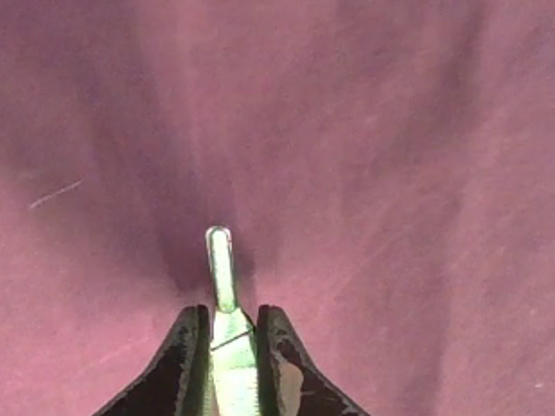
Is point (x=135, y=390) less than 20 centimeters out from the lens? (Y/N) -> Y.
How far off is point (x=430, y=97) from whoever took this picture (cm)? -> 13 centimeters.
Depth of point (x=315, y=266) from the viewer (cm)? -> 16 centimeters.
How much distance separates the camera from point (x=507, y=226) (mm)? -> 157 millimeters.
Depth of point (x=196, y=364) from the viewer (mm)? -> 109 millimeters.
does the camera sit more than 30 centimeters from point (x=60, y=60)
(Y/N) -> N.
